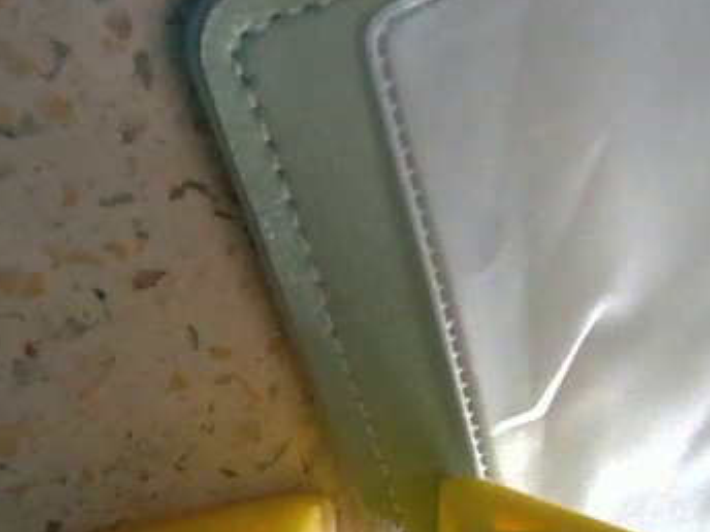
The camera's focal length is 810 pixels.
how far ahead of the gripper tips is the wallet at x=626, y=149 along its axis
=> 1.8 centimetres
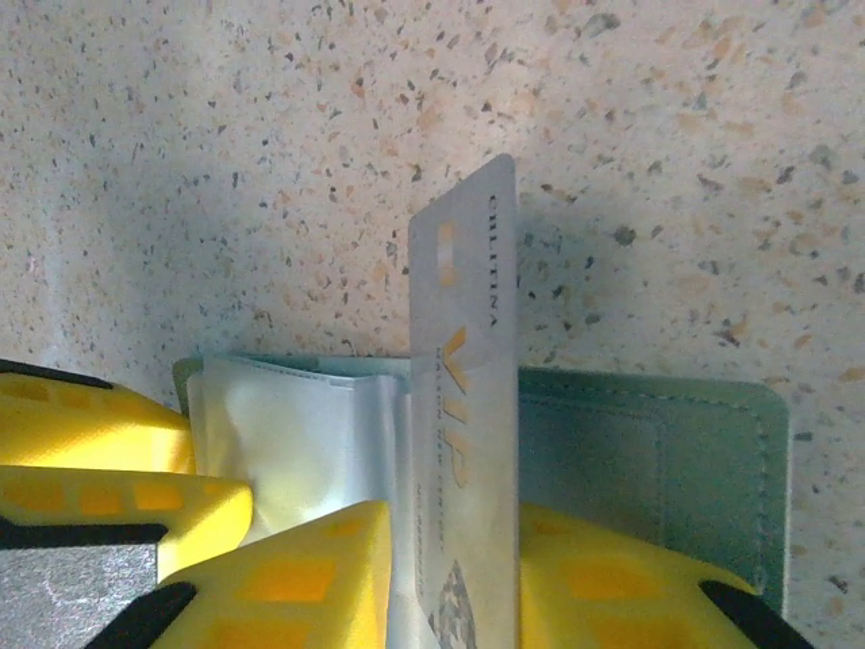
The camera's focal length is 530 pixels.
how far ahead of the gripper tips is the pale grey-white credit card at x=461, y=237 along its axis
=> 1.1 centimetres
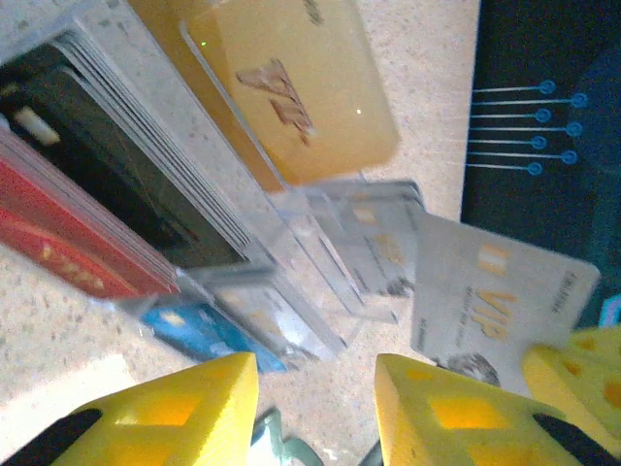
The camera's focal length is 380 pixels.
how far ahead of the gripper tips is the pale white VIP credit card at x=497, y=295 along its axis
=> 4.0 centimetres
